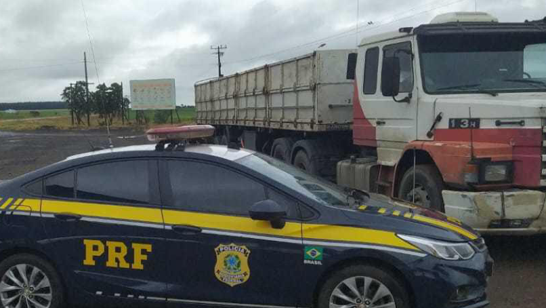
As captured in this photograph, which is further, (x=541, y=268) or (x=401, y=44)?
(x=401, y=44)

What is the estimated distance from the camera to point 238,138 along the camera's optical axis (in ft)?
57.1

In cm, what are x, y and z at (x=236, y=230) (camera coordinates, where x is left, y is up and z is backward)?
(27, -57, -473)

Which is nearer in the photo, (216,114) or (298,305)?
(298,305)

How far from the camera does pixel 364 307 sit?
460 centimetres

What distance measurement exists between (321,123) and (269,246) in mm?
6381

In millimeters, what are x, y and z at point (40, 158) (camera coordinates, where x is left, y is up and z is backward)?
(8428, -145, -22635)

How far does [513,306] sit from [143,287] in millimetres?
3163

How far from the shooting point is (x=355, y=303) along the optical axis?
4.60m

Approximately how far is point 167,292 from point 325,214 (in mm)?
1349

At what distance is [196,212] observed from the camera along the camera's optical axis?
4830 millimetres

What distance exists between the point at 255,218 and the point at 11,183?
213cm

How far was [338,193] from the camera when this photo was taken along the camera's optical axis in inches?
214

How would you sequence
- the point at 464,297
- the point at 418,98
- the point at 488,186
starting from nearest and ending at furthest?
the point at 464,297
the point at 488,186
the point at 418,98

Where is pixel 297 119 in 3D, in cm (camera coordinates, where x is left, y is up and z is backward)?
(-43, 62, -1179)

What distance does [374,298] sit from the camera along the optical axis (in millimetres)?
4581

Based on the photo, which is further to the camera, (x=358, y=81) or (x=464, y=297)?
(x=358, y=81)

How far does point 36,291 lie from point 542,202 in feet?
12.7

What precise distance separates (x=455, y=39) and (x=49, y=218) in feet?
18.1

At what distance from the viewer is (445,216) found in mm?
5286

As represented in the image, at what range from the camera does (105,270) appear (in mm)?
4911

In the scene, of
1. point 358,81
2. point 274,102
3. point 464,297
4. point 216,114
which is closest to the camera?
point 464,297

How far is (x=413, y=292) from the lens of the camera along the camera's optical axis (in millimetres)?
4599
